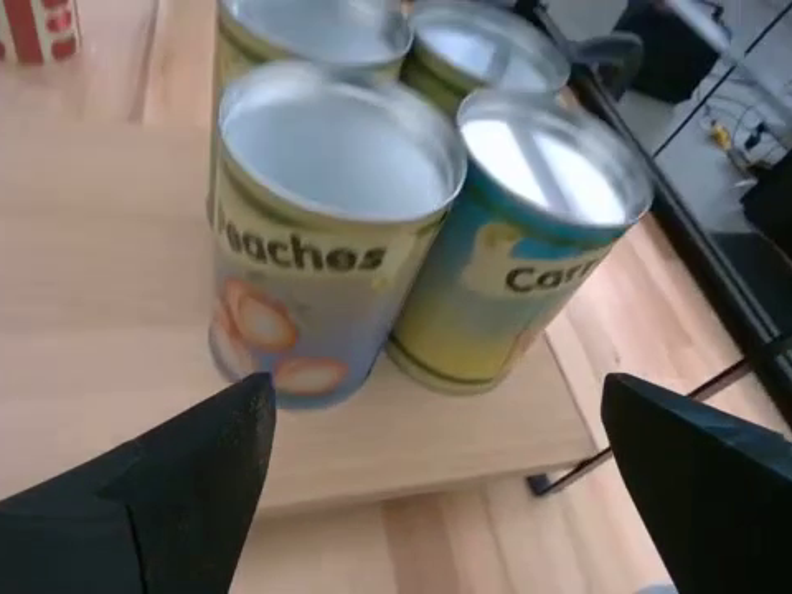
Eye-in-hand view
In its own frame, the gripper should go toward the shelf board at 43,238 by 152 millimetres left and 4 millimetres up.
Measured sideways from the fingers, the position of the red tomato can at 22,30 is 234 millimetres left.
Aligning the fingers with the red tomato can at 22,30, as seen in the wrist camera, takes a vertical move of 95 millimetres up.
